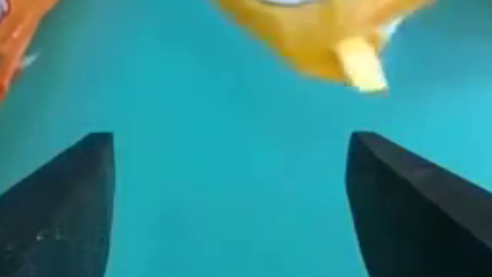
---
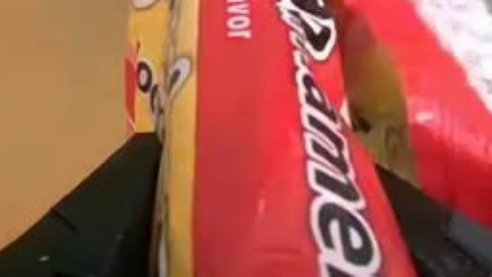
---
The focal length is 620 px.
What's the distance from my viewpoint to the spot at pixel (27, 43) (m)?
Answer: 0.241
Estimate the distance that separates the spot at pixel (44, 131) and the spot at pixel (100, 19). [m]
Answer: 0.060
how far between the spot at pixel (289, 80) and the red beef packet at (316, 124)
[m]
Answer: 0.007
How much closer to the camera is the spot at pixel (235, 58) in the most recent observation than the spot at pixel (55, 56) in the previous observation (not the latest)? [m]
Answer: 0.108
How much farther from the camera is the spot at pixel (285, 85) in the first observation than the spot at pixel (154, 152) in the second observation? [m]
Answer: 0.102
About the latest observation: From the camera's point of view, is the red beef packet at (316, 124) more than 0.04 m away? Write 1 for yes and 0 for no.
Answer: 1
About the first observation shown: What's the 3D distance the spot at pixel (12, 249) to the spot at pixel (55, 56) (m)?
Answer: 0.133
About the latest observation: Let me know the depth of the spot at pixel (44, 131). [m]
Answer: 0.260
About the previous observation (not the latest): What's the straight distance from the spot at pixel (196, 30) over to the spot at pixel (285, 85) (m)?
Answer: 0.033
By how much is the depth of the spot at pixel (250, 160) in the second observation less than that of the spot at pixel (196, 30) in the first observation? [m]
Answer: 0.129
